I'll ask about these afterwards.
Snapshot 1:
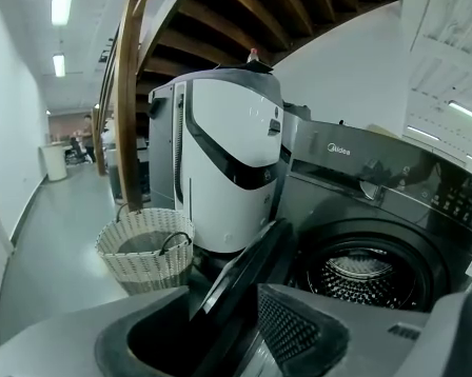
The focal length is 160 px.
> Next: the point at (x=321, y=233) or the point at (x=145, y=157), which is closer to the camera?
point at (x=321, y=233)
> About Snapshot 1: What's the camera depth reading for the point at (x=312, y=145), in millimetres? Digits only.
333
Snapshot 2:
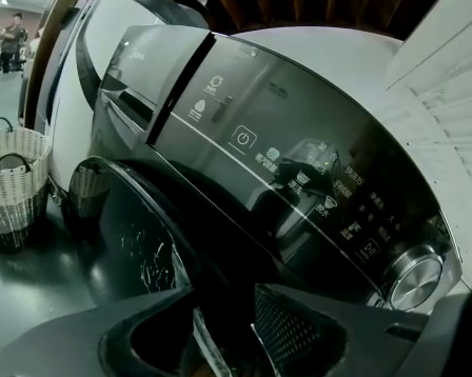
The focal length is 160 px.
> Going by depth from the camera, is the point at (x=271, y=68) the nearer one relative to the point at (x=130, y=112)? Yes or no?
Yes
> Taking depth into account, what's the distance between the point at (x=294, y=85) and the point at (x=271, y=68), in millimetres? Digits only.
24
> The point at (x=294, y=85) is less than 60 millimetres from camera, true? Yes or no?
No
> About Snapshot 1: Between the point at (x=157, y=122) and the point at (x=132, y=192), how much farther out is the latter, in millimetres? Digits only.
529
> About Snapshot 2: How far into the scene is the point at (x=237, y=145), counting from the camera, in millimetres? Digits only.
128
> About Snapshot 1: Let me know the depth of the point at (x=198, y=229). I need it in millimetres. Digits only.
727
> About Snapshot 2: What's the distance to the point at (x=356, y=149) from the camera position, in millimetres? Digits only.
102
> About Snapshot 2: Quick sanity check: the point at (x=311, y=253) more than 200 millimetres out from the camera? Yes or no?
No
